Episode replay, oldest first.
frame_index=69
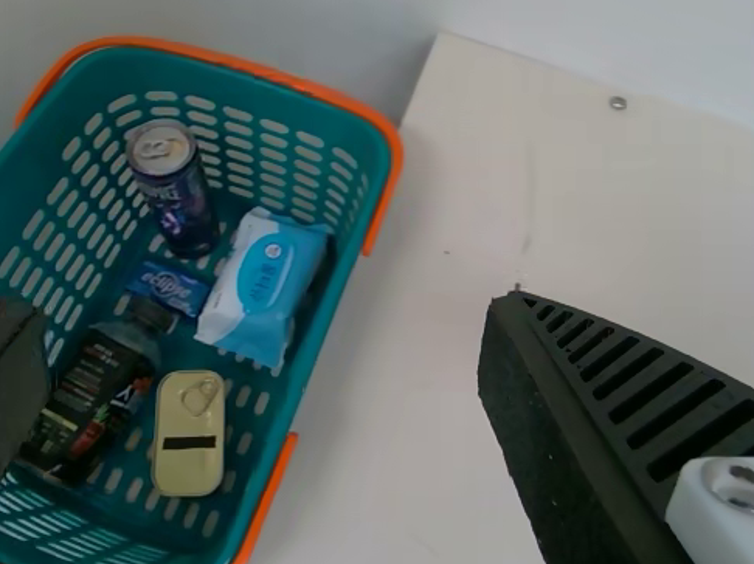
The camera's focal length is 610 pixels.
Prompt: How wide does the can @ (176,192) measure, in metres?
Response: Probably around 0.051 m.

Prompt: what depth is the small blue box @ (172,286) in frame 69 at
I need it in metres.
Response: Its depth is about 0.573 m.

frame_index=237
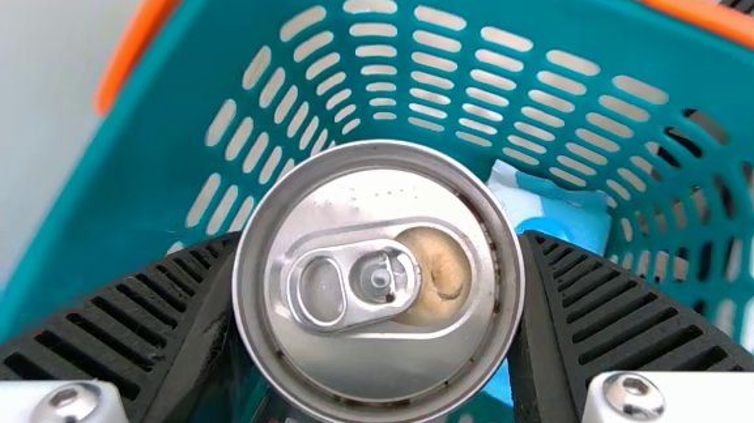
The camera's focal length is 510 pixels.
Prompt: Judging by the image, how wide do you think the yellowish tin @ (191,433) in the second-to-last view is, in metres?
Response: It's about 0.056 m across.

